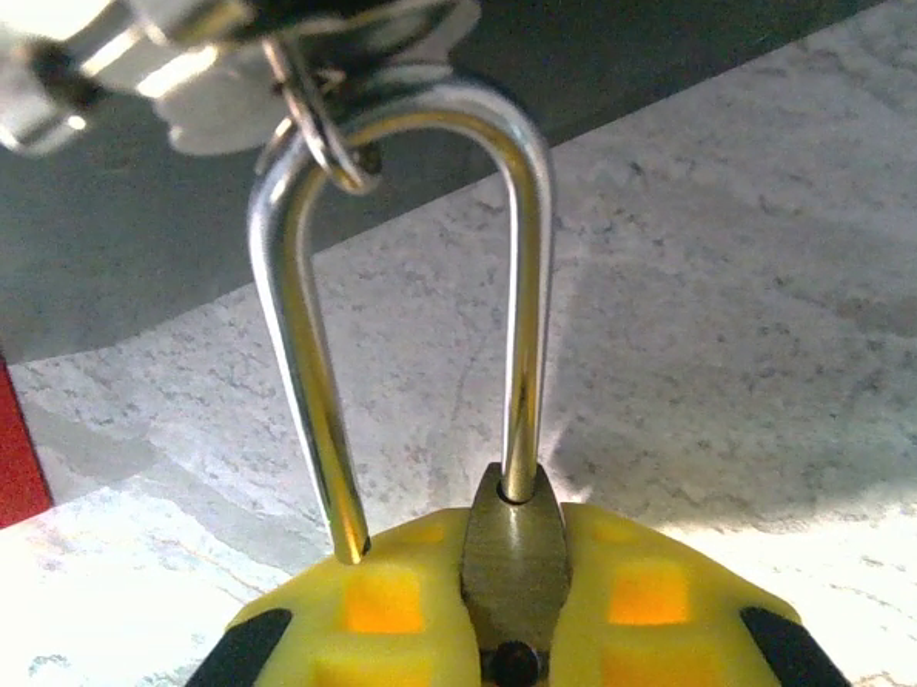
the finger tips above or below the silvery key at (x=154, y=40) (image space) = Below.
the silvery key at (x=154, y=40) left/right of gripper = Left.
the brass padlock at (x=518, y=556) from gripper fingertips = 2 centimeters.
